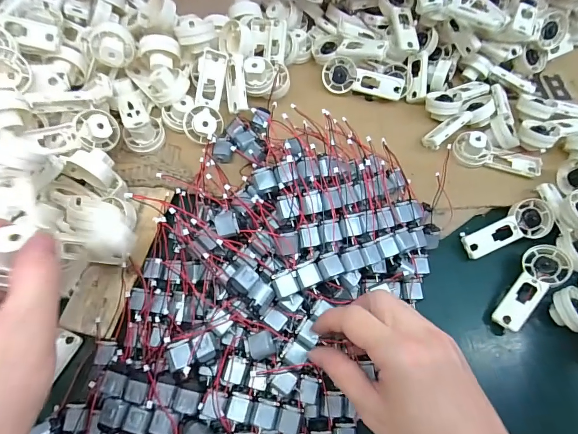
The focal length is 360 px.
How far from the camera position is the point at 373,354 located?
0.227 metres

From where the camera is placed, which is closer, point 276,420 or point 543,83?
point 276,420

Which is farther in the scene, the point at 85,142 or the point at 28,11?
the point at 28,11

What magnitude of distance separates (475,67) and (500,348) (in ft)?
1.063

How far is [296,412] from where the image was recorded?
0.280 metres

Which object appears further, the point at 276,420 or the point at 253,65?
the point at 253,65

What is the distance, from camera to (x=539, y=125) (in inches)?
15.50

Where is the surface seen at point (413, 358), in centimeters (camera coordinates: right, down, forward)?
(7.4, 8.3, 21.2)

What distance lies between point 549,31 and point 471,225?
0.260 m

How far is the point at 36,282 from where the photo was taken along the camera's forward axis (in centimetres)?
18.5

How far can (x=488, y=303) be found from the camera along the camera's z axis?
0.346 m

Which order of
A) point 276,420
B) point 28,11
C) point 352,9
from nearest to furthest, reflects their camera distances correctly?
1. point 276,420
2. point 28,11
3. point 352,9

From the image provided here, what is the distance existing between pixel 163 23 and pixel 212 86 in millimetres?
83

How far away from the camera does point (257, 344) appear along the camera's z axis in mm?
279

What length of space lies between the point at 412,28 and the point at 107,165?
14.04 inches

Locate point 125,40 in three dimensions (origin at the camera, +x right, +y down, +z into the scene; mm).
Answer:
(-161, -173, 364)

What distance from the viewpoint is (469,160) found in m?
0.393

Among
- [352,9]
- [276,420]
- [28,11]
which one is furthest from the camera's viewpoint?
[352,9]

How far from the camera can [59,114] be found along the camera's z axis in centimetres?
37.0

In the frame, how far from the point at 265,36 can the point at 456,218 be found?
0.291 meters

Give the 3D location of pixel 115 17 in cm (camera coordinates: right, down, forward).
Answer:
(-19.4, -22.3, 41.3)

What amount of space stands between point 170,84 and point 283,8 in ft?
0.577

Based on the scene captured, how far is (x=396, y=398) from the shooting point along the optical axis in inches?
8.30
